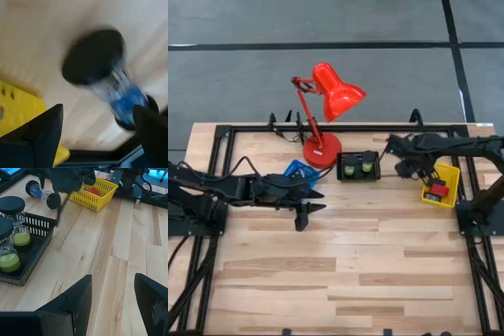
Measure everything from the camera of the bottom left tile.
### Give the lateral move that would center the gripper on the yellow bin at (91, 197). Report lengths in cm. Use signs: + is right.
-3.9

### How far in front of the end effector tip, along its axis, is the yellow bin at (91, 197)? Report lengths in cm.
36.4

